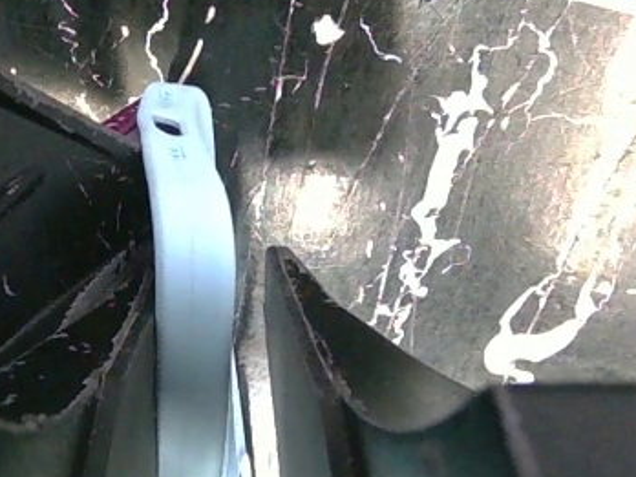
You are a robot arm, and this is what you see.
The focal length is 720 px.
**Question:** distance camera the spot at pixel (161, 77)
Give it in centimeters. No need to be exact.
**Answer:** 16 cm

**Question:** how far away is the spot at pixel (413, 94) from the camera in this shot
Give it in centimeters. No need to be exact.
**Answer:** 17 cm

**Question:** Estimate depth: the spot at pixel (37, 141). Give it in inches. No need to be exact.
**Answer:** 4 in

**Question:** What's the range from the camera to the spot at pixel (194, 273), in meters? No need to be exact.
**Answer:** 0.12 m

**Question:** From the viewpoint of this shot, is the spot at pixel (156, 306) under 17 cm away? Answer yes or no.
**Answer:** yes

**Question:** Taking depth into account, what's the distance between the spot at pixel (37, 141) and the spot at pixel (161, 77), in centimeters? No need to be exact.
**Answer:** 6 cm

